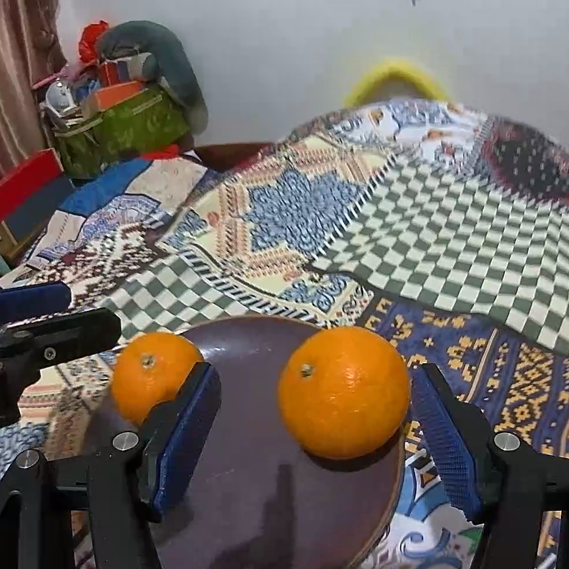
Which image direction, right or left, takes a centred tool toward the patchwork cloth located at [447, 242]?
right

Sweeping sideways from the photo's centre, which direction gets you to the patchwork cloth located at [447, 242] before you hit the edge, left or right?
right

